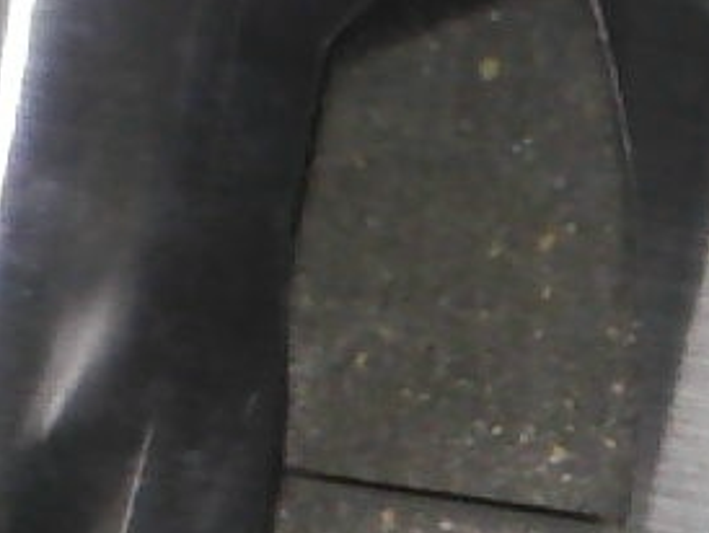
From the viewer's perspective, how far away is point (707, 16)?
0.124 meters

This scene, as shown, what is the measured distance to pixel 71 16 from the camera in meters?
0.125

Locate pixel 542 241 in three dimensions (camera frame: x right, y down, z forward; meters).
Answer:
(0.017, -0.002, 0.114)

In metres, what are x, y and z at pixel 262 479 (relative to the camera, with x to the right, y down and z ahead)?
(-0.009, 0.022, 0.130)

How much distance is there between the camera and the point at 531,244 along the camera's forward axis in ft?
0.374

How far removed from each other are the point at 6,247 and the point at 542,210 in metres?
0.053

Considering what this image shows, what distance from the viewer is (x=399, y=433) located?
11.6 cm

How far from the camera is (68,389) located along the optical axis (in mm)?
132

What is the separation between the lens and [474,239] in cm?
11.4

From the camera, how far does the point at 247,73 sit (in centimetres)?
12.6

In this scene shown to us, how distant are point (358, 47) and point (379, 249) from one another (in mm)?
19

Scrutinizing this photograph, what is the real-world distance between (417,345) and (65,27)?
0.152ft

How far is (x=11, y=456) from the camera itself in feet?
0.443

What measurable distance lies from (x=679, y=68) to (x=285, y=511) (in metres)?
0.057

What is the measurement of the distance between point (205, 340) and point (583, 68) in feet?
0.151

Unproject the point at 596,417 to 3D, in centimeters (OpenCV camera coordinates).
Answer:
(2.2, 1.4, 11.6)

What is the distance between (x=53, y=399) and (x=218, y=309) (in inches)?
0.83

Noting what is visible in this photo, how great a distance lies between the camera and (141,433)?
0.130 meters
